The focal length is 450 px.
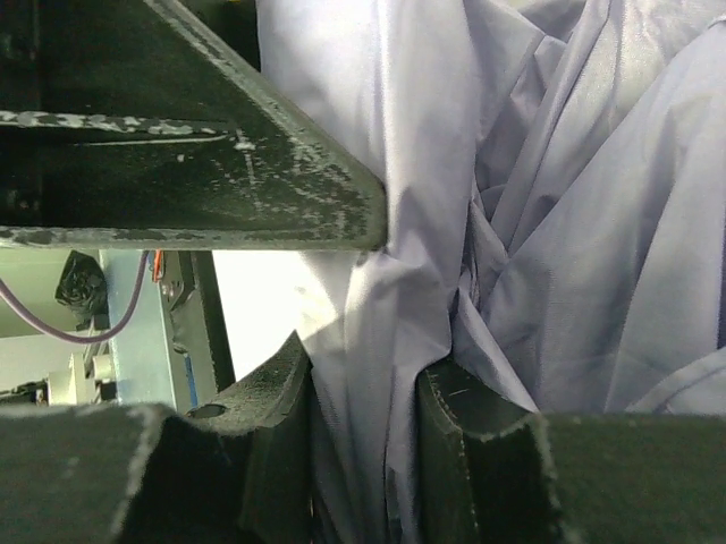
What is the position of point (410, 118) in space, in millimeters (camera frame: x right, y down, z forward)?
(9, -36, 105)

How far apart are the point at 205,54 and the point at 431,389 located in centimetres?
9.1

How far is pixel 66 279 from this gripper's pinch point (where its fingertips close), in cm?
79.3

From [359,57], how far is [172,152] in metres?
0.050

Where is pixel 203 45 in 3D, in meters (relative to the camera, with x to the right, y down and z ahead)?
(-0.040, -0.052, 0.103)

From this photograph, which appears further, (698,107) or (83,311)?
(83,311)

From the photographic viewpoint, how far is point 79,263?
0.765m

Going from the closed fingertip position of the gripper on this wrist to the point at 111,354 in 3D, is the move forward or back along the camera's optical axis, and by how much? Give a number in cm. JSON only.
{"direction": "forward", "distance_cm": 65.5}

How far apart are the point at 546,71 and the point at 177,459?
0.484ft

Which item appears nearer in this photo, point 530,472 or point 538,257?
point 530,472

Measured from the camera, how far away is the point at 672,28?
0.384 feet

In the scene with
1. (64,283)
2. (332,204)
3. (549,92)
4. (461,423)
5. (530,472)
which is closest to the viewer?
(530,472)

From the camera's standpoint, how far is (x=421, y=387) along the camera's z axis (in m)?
0.091

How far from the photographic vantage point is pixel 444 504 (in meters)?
0.063

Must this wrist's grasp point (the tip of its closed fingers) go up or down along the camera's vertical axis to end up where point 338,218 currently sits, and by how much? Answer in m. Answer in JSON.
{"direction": "up", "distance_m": 0.028}

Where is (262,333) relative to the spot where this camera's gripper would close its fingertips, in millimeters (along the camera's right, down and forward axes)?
(-74, 28, 156)

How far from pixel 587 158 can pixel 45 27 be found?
144 millimetres

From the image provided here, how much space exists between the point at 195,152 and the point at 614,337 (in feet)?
0.390

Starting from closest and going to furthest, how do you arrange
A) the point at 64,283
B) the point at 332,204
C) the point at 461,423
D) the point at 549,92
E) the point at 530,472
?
the point at 530,472
the point at 461,423
the point at 332,204
the point at 549,92
the point at 64,283

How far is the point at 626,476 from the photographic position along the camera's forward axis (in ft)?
0.099

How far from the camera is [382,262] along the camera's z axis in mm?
101

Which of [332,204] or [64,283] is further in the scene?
[64,283]

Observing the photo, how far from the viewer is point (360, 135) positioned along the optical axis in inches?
4.30

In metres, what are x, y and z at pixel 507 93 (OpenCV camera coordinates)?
(0.043, -0.056, 0.140)

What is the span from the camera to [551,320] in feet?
0.416

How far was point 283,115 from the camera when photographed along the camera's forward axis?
102mm

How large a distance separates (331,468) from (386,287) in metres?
0.047
